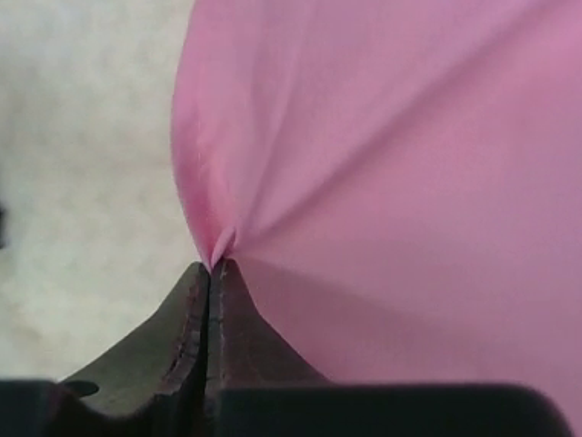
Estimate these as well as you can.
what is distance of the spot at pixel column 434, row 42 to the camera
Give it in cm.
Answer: 17.7 cm
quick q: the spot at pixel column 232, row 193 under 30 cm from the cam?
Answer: Yes
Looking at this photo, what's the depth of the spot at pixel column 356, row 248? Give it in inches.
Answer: 7.5 in
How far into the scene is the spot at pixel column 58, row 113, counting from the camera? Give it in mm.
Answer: 236 mm
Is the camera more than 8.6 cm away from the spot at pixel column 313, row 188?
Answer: Yes
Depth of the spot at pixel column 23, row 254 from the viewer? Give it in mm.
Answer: 256 mm
